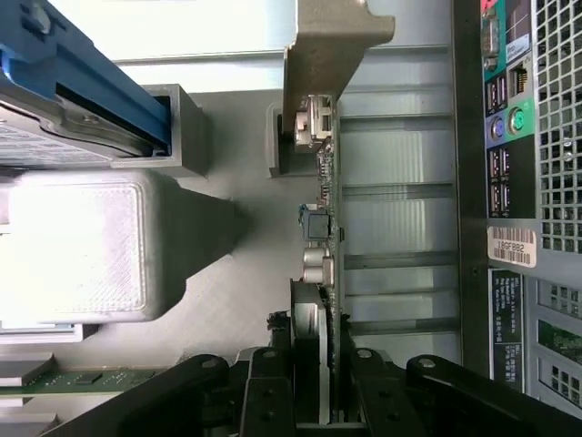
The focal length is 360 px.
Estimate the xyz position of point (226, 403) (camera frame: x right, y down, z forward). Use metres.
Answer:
(-0.017, 0.049, 0.097)

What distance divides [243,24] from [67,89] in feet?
0.465

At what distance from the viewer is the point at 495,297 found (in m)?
0.193

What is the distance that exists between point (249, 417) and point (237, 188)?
144mm

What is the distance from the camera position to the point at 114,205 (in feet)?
0.207

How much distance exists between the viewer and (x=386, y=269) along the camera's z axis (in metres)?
0.209

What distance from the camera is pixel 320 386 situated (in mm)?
115

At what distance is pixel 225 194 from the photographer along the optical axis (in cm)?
20.4

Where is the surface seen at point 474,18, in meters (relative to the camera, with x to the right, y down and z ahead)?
(0.097, -0.108, 0.186)

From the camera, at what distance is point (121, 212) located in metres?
0.063

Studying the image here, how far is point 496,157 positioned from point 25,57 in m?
0.193

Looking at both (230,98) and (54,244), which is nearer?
(54,244)

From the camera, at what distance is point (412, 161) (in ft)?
0.677

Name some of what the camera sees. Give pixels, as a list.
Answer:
- gpu (326,181)

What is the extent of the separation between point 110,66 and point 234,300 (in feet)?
0.442

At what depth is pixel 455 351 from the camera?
0.684ft

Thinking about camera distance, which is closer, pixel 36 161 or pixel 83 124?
pixel 83 124

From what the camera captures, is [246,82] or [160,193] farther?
[246,82]
